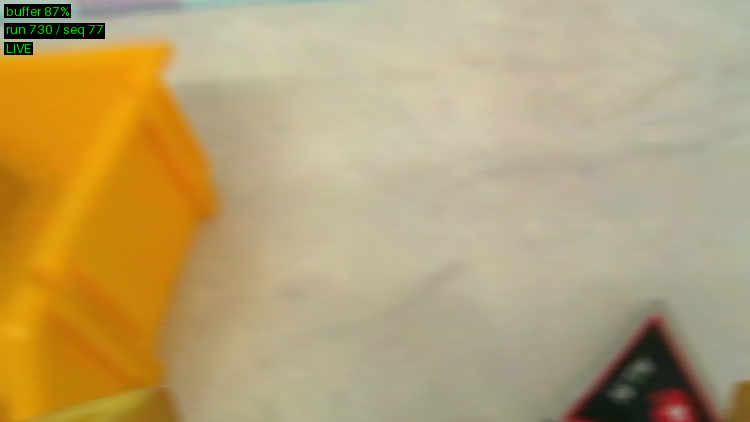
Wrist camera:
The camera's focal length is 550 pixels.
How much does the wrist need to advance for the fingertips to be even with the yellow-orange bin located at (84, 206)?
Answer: 3.6in
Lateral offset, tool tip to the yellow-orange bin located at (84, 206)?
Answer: 4.7in to the left
